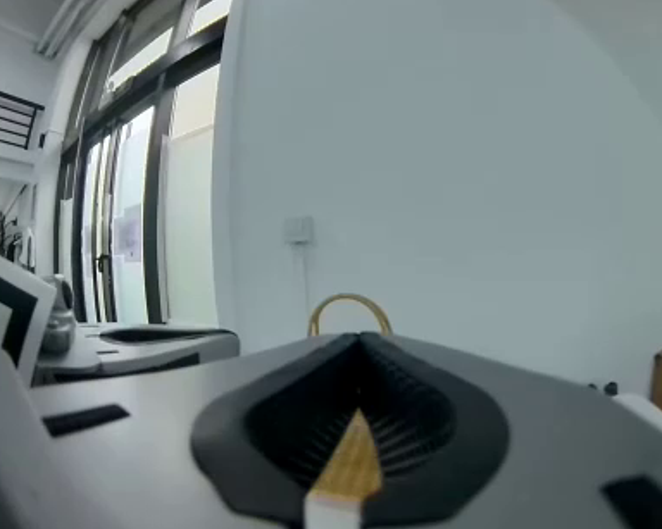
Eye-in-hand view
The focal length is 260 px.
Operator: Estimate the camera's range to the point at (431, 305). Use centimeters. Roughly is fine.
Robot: 69 cm or so.
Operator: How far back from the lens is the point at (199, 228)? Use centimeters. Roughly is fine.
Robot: It's roughly 144 cm from the lens.
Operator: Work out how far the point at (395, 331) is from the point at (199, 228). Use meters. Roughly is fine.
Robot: Around 1.24 m.
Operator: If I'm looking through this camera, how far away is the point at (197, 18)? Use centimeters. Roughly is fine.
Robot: 144 cm from the camera.
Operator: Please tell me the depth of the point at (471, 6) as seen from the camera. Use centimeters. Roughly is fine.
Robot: About 51 cm.
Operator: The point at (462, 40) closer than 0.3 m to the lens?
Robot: No
